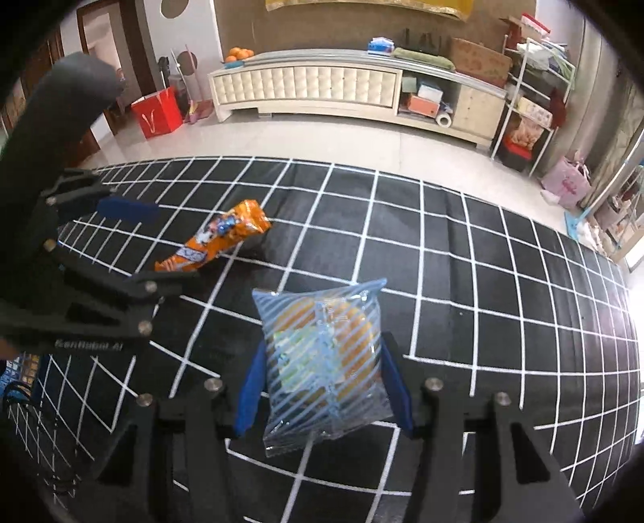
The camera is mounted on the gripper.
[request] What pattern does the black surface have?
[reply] It has a grid of white lines.
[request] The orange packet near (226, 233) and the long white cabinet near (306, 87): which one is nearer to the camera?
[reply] the orange packet
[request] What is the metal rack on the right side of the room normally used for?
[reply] Holding and storing items
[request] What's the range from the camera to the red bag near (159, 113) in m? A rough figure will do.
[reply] about 1.21 m
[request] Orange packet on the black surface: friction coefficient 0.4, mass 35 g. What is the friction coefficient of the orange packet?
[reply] 0.4
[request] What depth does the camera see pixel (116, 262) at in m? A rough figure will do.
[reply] about 0.21 m
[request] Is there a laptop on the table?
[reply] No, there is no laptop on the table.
